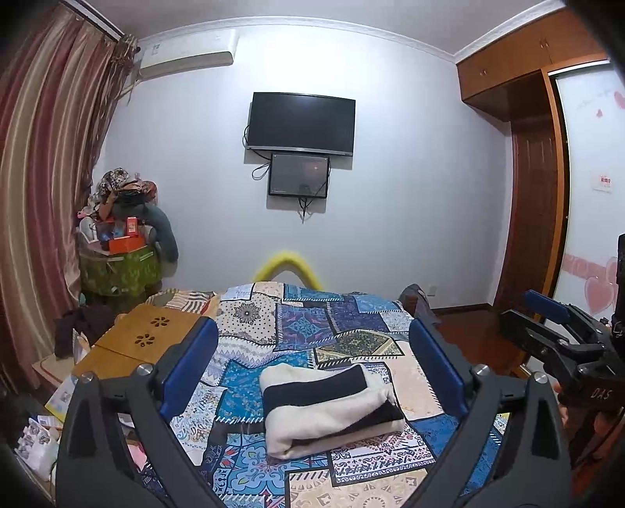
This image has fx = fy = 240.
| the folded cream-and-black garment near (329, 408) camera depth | 1.0 ft |
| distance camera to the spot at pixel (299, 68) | 4.7 ft |
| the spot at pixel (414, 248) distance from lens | 6.1 ft |
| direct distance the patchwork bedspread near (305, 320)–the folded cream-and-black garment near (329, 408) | 1.8 ft |
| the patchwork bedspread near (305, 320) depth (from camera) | 2.8 ft |
